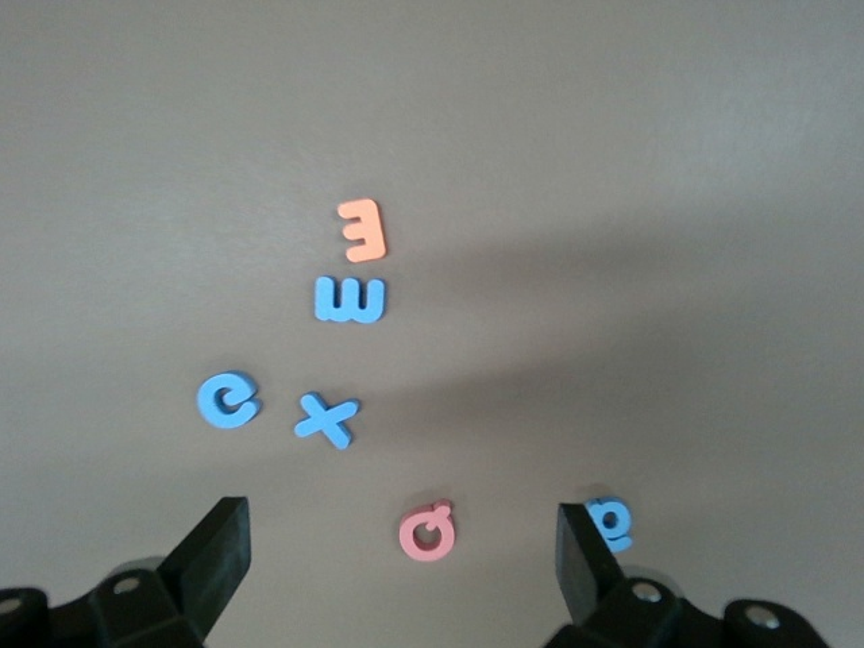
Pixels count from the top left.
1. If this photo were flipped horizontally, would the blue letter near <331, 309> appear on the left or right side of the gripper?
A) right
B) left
A
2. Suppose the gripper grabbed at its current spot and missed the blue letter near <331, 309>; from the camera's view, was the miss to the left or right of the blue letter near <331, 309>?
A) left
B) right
B
